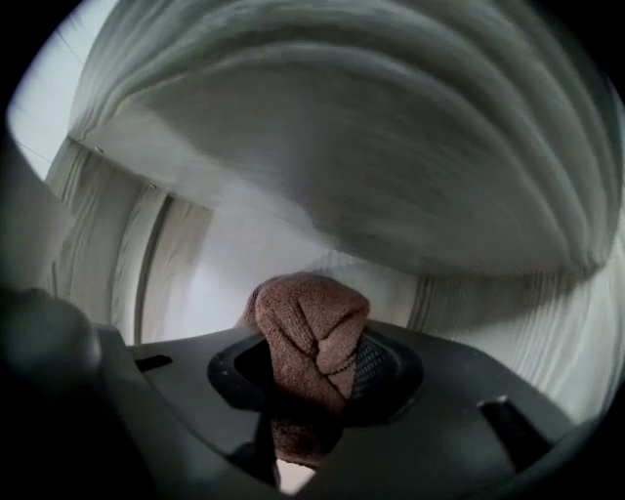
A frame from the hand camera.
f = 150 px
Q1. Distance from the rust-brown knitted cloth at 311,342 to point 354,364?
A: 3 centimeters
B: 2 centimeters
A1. A

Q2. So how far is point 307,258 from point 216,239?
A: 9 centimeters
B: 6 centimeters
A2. A

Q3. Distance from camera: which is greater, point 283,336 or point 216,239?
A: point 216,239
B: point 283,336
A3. A

